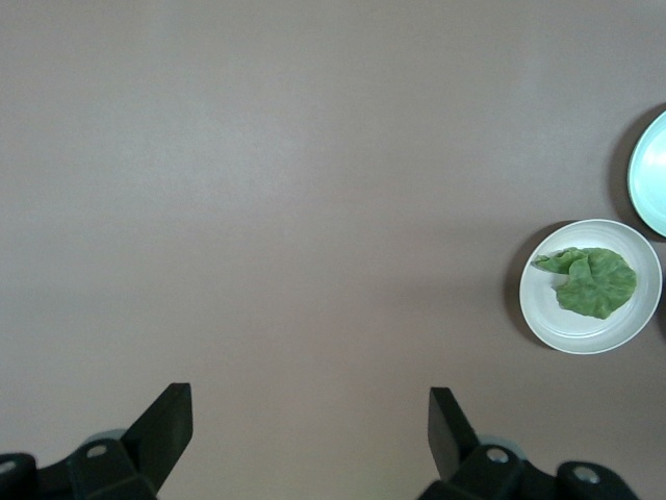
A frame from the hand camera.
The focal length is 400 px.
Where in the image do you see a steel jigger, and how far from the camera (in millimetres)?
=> I can't answer that: there isn't a steel jigger in the photo.
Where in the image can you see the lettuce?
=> (591, 280)
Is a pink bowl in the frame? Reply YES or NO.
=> NO
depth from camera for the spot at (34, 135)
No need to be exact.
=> Depth: 590 mm.
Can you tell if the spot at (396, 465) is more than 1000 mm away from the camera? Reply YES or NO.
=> NO
